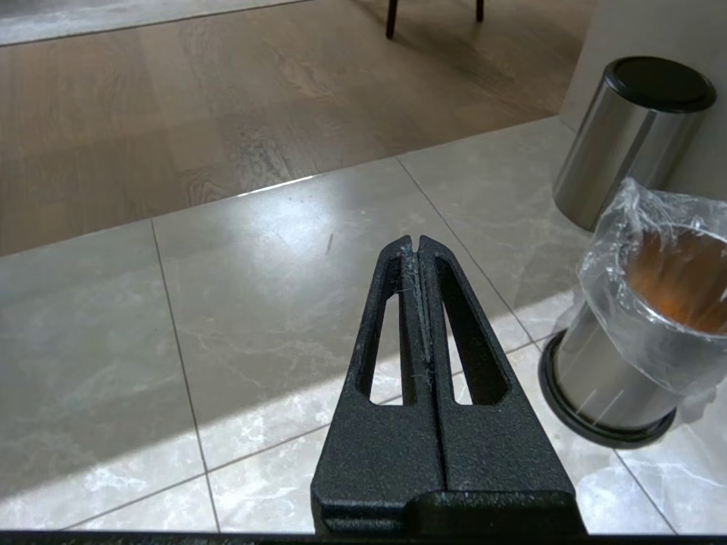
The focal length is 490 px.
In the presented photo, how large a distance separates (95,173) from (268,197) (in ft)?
1.492

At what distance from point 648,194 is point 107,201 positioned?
111.7 cm

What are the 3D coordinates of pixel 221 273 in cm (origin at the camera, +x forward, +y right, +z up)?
(101.9, -29.1, -0.2)

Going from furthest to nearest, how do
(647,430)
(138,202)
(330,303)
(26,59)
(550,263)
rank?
1. (26,59)
2. (138,202)
3. (550,263)
4. (330,303)
5. (647,430)

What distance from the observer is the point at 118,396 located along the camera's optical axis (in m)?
0.837

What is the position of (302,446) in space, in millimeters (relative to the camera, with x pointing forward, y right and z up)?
(785, -98, -277)

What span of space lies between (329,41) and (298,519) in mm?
1566

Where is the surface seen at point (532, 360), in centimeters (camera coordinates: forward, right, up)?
(89.3, 30.7, -16.0)

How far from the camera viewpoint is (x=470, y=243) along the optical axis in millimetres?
1088

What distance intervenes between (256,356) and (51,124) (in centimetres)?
102.2

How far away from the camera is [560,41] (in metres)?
1.756

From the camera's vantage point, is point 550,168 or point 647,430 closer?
point 647,430

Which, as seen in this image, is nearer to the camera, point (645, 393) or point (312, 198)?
point (645, 393)

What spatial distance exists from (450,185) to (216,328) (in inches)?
25.61

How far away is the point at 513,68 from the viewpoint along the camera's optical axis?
1.630 meters

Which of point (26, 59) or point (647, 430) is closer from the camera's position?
point (647, 430)

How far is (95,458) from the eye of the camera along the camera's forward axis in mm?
769

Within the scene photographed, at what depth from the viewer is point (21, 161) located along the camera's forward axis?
50.64 inches

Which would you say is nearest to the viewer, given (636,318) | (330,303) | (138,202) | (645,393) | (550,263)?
(636,318)

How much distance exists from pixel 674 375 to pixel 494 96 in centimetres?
112.2

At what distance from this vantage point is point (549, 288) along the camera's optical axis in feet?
3.304

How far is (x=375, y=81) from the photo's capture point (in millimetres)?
1566

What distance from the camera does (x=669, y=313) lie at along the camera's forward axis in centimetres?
77.6
